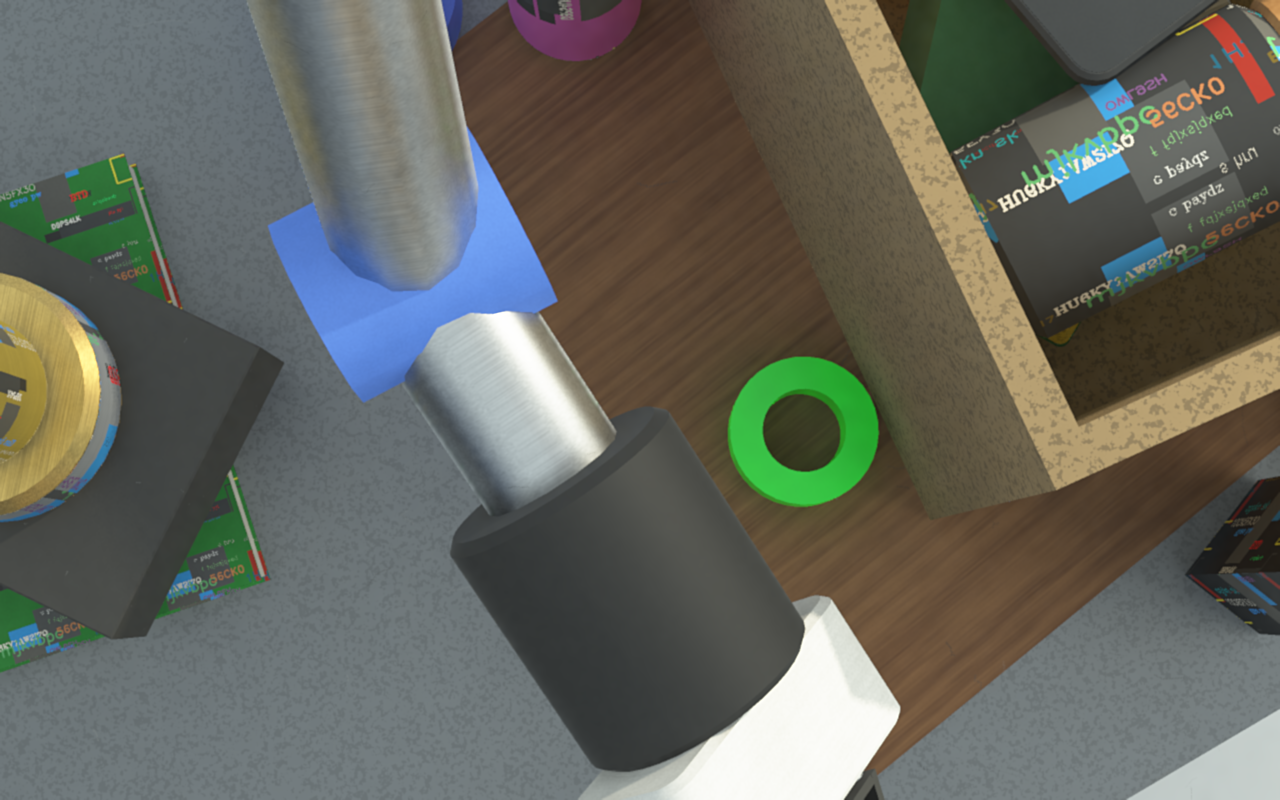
estimated 3D distance, the spot at (751, 529) to the spot at (741, 439) = 4 centimeters
the spot at (850, 423) depth estimate = 71 centimeters
the spot at (741, 439) depth (from camera) = 71 centimeters
depth at the spot at (180, 461) = 67 centimeters
Distance (the spot at (107, 521), the spot at (65, 235)) = 13 centimeters
the spot at (107, 521) camera range = 66 centimeters
the spot at (209, 597) z-depth = 71 centimeters
dist the spot at (850, 423) to the spot at (209, 597) = 25 centimeters
